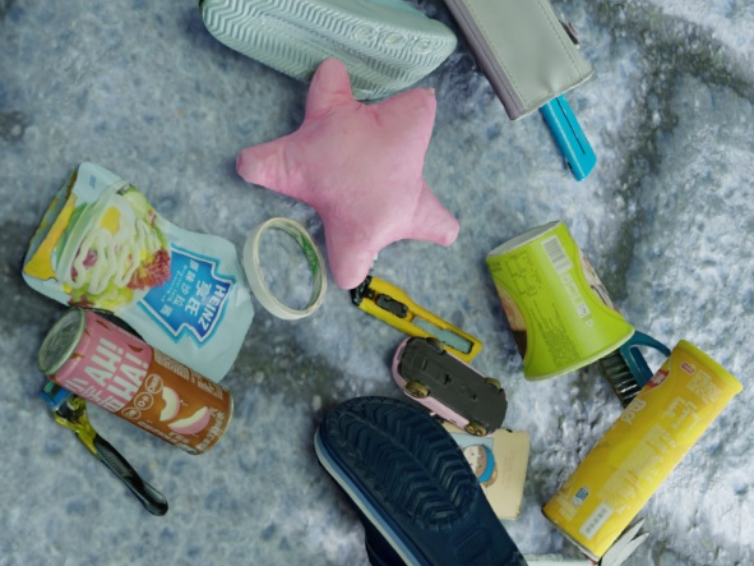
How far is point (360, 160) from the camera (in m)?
0.95
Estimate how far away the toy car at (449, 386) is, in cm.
104.9
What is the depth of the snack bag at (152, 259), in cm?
91.5
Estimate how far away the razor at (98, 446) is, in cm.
89.0
